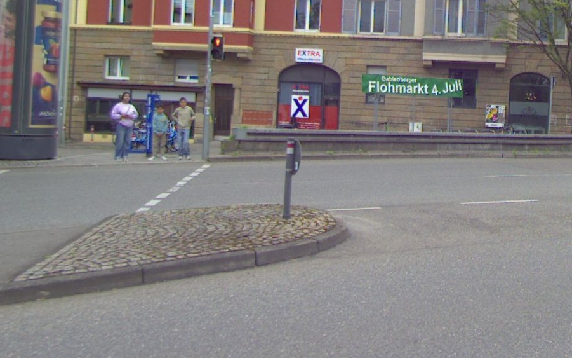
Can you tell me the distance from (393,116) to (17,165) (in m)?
19.9

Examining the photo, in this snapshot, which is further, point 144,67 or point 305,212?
point 144,67

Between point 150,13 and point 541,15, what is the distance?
19.5 m

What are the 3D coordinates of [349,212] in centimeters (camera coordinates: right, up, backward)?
(89, -45, -877)

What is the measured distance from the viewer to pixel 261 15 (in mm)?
31719

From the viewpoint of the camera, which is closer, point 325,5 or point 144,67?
point 325,5

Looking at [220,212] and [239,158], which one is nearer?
[220,212]

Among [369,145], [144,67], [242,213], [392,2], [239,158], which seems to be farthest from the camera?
[144,67]

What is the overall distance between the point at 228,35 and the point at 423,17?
9642 mm

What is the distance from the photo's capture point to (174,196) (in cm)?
1004

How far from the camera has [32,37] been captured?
14.7 meters

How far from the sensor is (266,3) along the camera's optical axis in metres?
31.6

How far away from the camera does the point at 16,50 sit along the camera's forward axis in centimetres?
1456

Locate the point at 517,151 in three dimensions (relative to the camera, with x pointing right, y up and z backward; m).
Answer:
(7.40, 0.80, -19.16)

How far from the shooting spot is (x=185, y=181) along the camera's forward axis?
11.7 m

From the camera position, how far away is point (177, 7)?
36956mm

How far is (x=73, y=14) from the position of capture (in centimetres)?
3435

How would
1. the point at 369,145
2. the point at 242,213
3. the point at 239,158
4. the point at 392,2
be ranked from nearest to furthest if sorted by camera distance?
the point at 242,213 < the point at 239,158 < the point at 369,145 < the point at 392,2

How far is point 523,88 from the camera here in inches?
1146

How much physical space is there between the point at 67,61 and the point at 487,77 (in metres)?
21.6

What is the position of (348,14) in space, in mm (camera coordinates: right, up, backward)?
(3087, 7800, -30452)

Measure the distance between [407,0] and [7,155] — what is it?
20.5 meters

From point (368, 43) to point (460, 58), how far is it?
463cm
